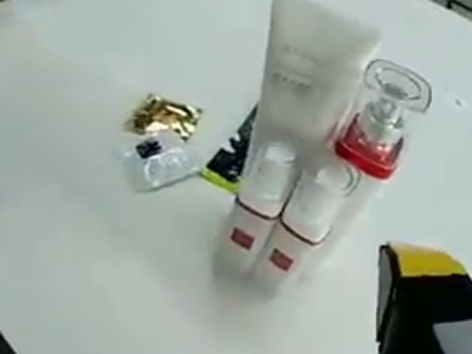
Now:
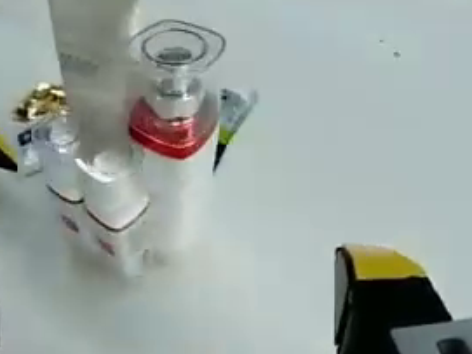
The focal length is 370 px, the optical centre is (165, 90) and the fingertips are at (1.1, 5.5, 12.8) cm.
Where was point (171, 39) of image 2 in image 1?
[391, 77]
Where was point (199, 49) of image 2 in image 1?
[413, 90]
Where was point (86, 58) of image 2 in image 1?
[302, 81]
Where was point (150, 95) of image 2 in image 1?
[364, 121]
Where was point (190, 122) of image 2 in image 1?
[389, 150]
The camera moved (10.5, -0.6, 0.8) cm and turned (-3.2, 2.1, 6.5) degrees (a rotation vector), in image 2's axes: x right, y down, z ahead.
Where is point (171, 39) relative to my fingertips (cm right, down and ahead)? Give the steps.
Same point in image 1: (391, 77)
Lens distortion: too large to triangulate
Estimated depth ≈ 16.0 cm
Right of the camera = (x - centre x) * depth / focal length = (171 - 165) * 16.0 / 370 = 0.3 cm
Down from the camera = (y - centre y) * depth / focal length = (39 - 90) * 16.0 / 370 = -2.2 cm
Offset = (right, down, depth) - fingertips = (0.3, -2.2, 16.0) - (1.1, 5.5, 12.8) = (-0.8, -7.7, 3.2) cm
Is that point where the fingertips would close? no
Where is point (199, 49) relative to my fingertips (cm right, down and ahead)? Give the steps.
Same point in image 1: (413, 90)
Lens distortion: too large to triangulate
Estimated depth ≈ 15.3 cm
Right of the camera = (x - centre x) * depth / focal length = (199 - 165) * 15.3 / 370 = 1.4 cm
Down from the camera = (y - centre y) * depth / focal length = (49 - 90) * 15.3 / 370 = -1.7 cm
Offset = (right, down, depth) - fingertips = (1.4, -1.7, 15.3) - (1.1, 5.5, 12.8) = (0.3, -7.2, 2.5) cm
Is that point where the fingertips would close? no
